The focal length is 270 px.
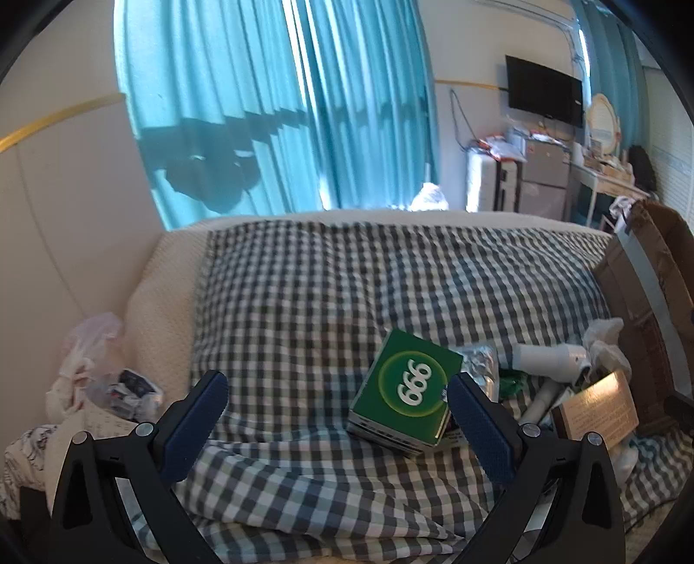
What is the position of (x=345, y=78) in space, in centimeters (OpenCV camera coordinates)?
(7.1, -168.4, 154.2)

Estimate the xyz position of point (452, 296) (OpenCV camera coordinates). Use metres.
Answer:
(0.148, -0.002, 0.316)

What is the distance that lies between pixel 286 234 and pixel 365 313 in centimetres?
19.6

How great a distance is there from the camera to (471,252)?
36.4cm

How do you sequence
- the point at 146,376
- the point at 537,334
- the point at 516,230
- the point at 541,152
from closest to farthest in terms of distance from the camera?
the point at 537,334 → the point at 146,376 → the point at 516,230 → the point at 541,152

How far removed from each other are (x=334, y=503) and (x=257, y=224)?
17.10 inches

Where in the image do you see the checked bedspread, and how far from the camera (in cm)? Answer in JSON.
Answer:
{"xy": [304, 282], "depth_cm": 37.7}

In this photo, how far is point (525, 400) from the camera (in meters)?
0.23

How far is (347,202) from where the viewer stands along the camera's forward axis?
226.1 cm

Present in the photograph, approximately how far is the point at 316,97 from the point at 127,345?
2082 mm

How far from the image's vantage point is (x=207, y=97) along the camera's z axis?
0.72 meters

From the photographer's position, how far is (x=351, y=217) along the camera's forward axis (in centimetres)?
47.2

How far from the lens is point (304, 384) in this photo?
1.011 ft

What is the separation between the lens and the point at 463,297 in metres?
0.31

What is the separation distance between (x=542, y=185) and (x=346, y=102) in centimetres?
155.7

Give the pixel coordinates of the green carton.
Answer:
(406, 386)

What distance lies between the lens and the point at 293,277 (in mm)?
380

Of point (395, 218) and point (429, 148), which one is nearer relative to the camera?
point (395, 218)

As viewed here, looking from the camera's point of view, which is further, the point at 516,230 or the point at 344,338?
the point at 516,230
